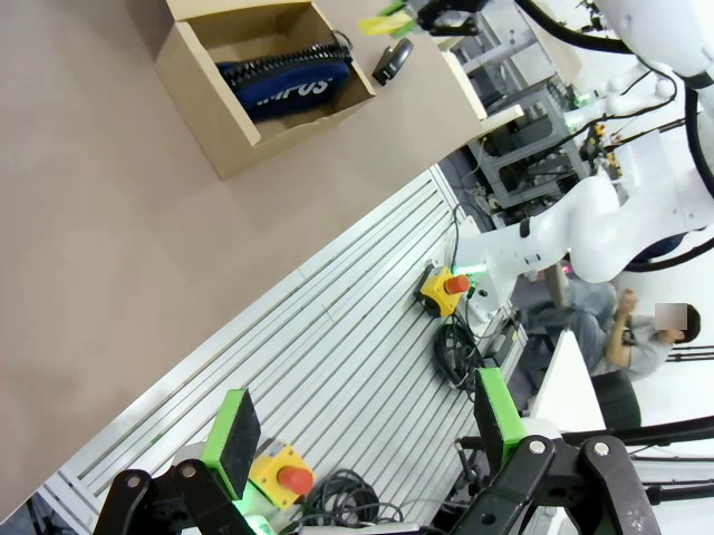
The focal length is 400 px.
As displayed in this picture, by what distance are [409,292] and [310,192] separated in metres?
0.377

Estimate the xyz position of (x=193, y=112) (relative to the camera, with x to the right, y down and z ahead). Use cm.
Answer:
(-18.9, -18.7, 41.7)

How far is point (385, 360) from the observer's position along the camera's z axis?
2.507ft

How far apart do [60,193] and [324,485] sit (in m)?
0.564

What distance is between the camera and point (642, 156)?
204.3 cm

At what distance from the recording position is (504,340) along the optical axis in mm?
1011

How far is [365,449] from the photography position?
68.7 centimetres

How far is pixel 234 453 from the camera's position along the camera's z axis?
0.107 m

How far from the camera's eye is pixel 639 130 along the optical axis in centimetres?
220.1

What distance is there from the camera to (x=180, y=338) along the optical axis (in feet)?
1.284

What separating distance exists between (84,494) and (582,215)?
0.941 metres

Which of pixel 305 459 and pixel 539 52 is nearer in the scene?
pixel 305 459

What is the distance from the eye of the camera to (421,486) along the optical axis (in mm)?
766

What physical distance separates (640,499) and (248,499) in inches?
22.49

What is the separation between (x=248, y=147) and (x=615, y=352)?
7.572 ft

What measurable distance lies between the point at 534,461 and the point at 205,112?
446 millimetres

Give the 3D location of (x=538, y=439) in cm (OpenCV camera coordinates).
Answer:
(4.7, 4.3, 9.1)

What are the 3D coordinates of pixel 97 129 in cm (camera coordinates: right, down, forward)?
(-28.4, -15.7, 36.0)

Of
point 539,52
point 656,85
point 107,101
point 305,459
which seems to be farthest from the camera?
point 539,52

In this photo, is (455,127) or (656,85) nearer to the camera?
(455,127)

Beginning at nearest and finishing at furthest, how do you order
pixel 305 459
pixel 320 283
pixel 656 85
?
pixel 305 459 < pixel 320 283 < pixel 656 85

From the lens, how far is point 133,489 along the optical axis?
3.14 inches

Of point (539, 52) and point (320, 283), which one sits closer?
point (320, 283)
